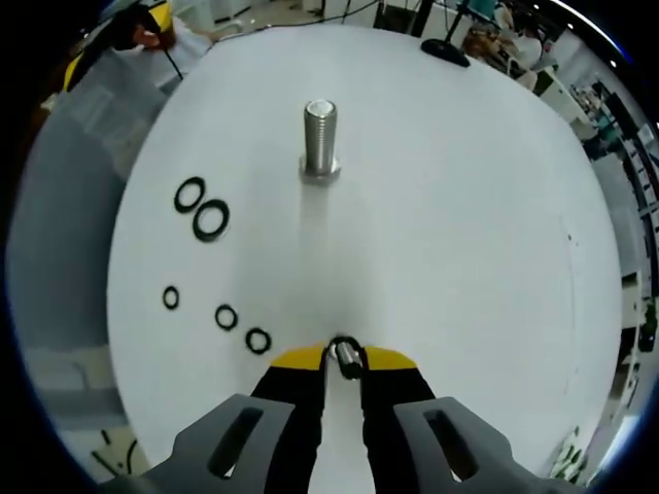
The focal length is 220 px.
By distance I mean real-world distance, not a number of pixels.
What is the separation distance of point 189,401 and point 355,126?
0.909 ft

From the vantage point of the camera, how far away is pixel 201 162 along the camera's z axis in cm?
15.9

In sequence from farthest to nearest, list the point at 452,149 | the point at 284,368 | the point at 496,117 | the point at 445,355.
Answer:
the point at 496,117 > the point at 452,149 > the point at 445,355 > the point at 284,368

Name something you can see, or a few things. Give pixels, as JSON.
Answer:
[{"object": "small washer", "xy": [347, 356]}]

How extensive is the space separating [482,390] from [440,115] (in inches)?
11.30

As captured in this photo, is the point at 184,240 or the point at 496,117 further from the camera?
the point at 496,117

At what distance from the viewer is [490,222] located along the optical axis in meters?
0.167

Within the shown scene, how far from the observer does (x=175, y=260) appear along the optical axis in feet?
0.448

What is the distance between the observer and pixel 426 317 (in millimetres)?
142

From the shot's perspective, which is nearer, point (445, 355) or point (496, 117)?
point (445, 355)

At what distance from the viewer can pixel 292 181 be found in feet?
0.522

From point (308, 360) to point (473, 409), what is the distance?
16.3 cm

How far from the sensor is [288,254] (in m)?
0.145

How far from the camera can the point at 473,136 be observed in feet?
0.641

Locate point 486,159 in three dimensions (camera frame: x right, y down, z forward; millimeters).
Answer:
(169, -105, 188)

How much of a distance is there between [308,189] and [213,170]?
3.47 inches

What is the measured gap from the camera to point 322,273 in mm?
144

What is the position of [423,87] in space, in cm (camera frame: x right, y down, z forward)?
(11.4, -21.6, 21.1)
